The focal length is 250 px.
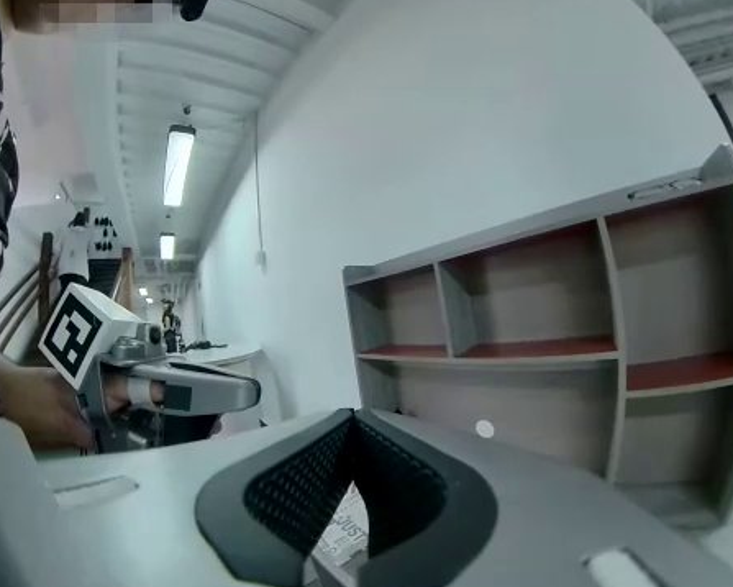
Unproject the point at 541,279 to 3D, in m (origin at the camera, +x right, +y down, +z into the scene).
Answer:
(0.363, -0.029, 0.454)

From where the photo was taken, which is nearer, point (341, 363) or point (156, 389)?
point (156, 389)

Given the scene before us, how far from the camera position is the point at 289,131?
4.041 ft

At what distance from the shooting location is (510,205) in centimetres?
49.2

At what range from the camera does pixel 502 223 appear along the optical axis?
0.51 meters

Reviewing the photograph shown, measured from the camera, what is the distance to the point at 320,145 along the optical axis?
39.64 inches

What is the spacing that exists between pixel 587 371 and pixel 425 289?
426mm

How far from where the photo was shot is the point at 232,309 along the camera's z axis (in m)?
2.17

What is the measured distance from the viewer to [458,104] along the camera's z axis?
54.0cm

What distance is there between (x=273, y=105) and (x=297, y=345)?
1.62 m

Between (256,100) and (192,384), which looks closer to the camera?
(192,384)

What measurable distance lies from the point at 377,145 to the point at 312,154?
444 mm

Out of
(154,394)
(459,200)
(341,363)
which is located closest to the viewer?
(154,394)

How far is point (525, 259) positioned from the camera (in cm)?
47.5

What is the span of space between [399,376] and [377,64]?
3.622ft

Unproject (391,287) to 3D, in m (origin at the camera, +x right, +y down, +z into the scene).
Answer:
(0.075, -0.018, 0.754)

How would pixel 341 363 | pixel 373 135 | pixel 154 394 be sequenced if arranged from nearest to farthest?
pixel 154 394
pixel 373 135
pixel 341 363

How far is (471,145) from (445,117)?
12.5 centimetres

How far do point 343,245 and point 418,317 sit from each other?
419 mm

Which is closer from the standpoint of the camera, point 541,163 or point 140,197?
point 541,163

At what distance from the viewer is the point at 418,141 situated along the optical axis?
2.114ft

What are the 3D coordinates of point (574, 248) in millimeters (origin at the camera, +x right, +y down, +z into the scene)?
(407, -88, 400)

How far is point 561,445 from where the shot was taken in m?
0.41
